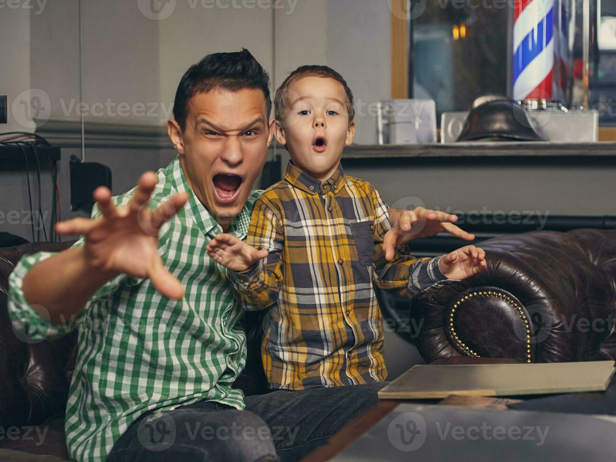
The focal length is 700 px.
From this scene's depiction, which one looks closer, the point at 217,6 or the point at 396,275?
the point at 396,275

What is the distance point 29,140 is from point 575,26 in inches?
91.2

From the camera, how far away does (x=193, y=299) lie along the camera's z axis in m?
1.22

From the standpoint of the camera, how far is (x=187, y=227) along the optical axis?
1.22m

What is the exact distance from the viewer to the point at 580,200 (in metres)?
2.69

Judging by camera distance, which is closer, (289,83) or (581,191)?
(289,83)

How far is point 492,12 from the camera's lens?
3194 mm

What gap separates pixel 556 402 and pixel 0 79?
202cm

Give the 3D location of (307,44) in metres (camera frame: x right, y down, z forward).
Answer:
(0.00, -0.81, 3.04)

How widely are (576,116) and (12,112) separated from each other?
6.67 ft

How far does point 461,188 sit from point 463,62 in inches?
29.5

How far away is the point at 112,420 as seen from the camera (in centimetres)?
113

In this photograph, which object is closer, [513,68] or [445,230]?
[445,230]

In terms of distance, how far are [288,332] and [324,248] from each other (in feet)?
0.59

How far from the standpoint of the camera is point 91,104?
101 inches

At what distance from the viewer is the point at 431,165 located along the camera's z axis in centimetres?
285

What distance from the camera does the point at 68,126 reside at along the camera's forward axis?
247 cm

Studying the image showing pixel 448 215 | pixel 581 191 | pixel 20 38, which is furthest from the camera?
pixel 581 191

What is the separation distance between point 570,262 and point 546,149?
0.76 m

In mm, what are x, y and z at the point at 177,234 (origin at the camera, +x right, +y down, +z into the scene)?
(-223, 6, 1204)

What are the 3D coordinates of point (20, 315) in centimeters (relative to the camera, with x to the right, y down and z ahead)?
(-39, 11, 95)

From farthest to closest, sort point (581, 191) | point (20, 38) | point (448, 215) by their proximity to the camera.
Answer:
point (581, 191), point (20, 38), point (448, 215)

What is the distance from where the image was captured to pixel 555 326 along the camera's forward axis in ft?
5.29
